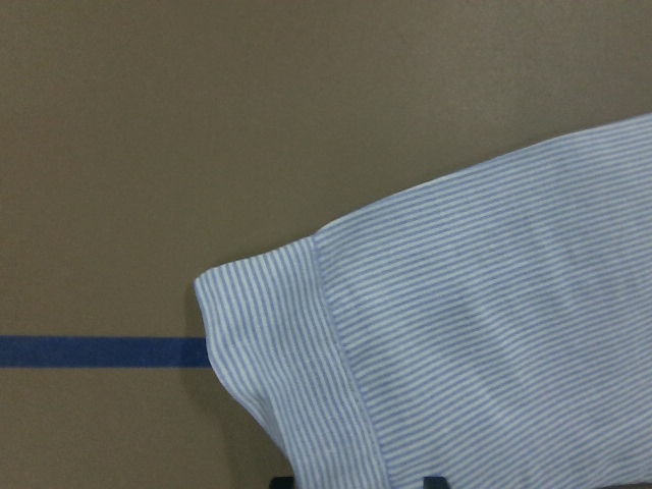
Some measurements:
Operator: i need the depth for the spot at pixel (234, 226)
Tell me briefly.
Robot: Estimated at 0.168m.
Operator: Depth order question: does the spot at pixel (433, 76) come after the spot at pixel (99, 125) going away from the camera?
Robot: Yes.
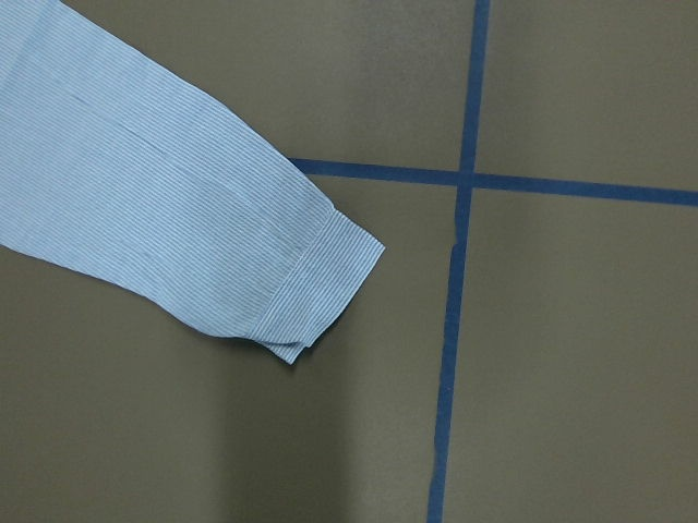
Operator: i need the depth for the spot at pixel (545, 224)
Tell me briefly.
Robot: Estimated at 0.337m.
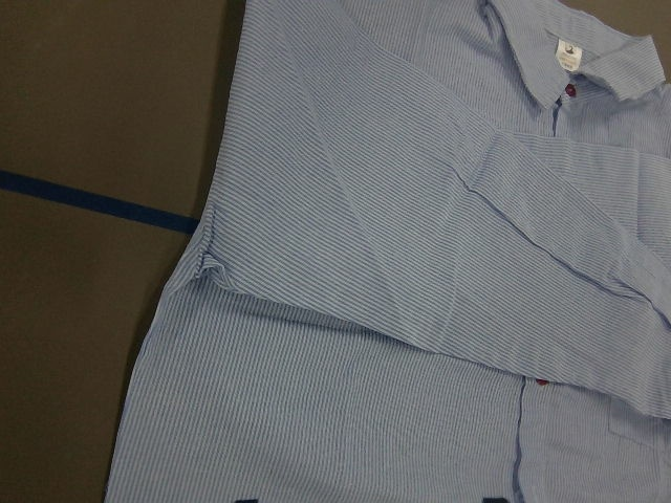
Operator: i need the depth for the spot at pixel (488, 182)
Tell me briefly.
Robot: Estimated at 0.370m.
